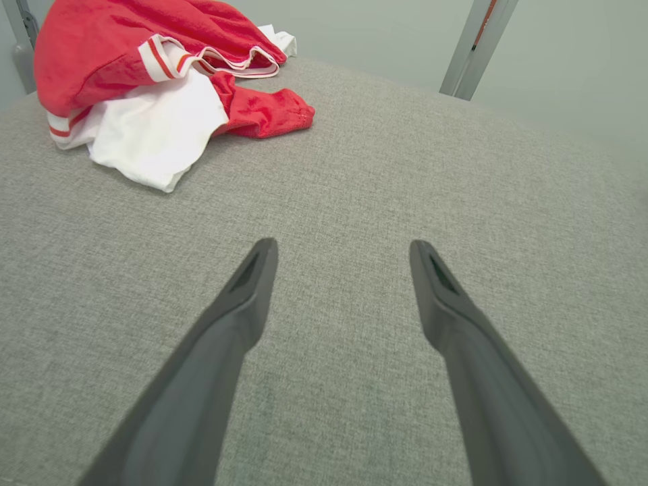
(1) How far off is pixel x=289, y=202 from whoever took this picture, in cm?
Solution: 21.4 cm
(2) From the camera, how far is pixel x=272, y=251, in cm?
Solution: 9.8 cm
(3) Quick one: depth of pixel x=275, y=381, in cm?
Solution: 15.0 cm
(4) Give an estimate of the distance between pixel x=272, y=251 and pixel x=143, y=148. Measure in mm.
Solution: 165 mm
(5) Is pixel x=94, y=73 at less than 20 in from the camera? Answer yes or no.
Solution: Yes
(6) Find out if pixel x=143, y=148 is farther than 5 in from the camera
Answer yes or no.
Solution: Yes
